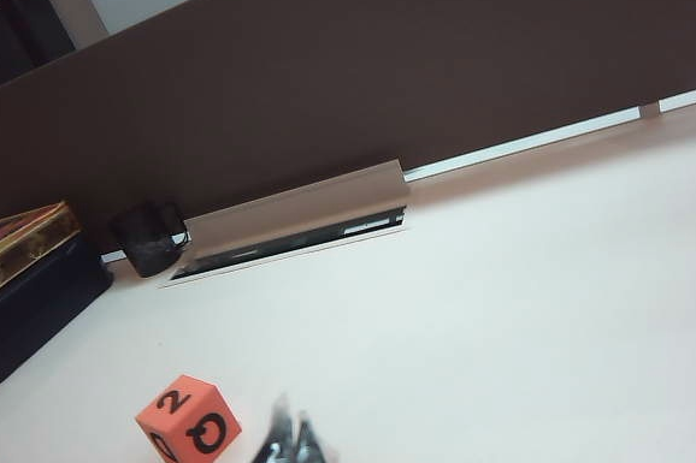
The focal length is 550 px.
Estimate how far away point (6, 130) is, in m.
0.89
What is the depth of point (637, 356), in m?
0.38
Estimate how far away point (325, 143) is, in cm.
80.3
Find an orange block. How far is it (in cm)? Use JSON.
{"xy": [189, 425], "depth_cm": 42.7}
